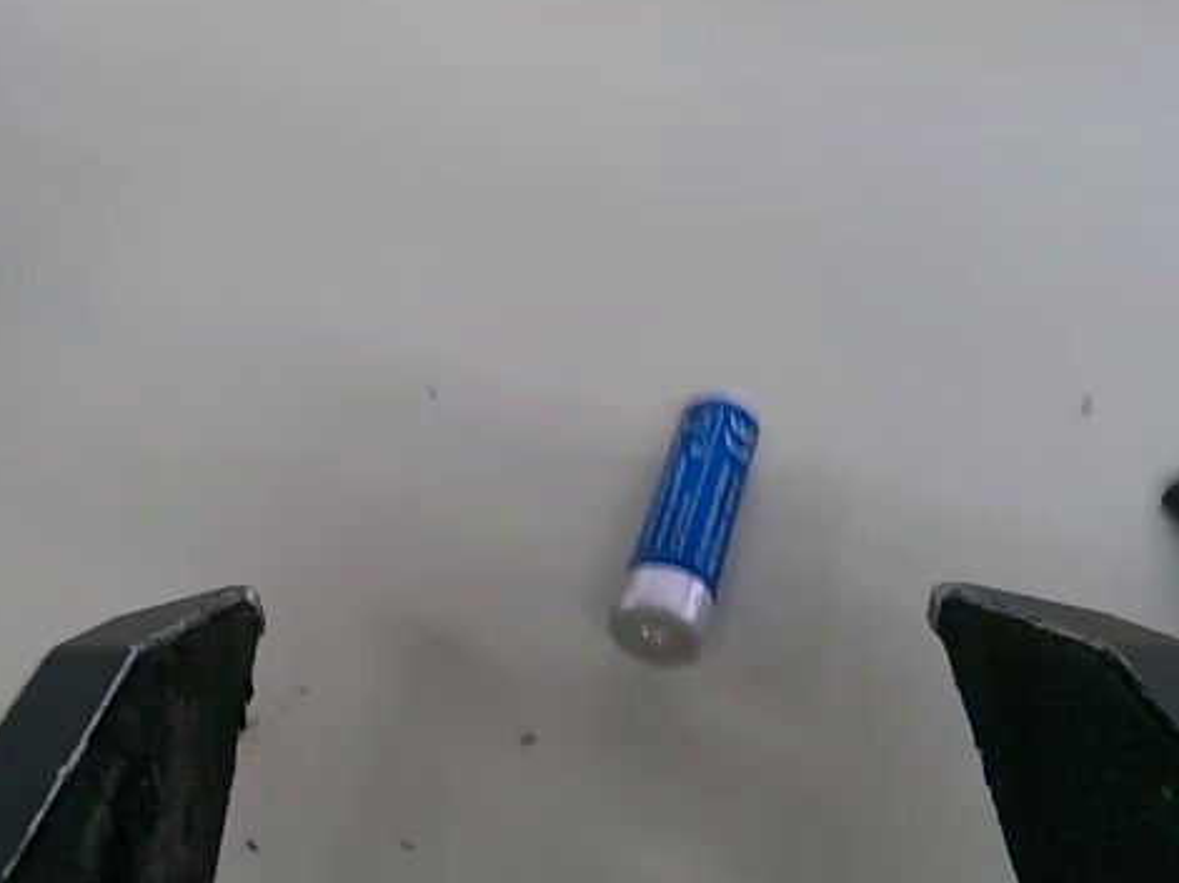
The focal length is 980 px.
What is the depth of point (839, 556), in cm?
15.8
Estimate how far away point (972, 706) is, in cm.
9.2
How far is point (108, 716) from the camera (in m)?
0.066
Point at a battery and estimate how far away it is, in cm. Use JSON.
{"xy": [677, 566], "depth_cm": 14.7}
